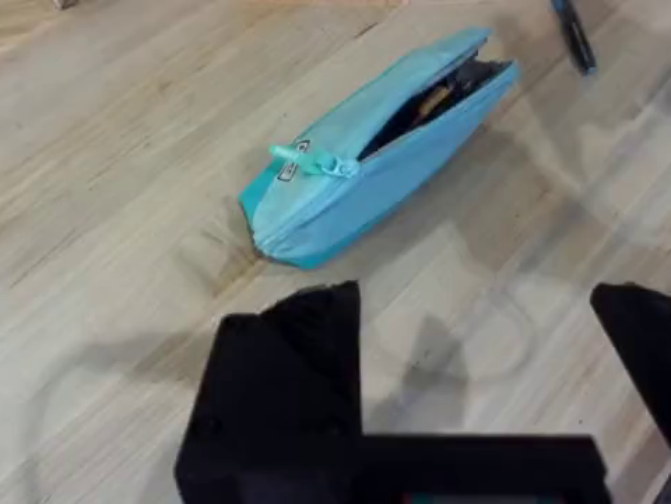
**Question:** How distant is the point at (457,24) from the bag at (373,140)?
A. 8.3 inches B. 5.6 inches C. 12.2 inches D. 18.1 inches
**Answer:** A

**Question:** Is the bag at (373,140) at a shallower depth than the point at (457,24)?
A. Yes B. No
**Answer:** A

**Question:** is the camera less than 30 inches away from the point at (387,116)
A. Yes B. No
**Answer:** A

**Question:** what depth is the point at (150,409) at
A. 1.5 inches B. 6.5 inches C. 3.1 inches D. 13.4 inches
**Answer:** D

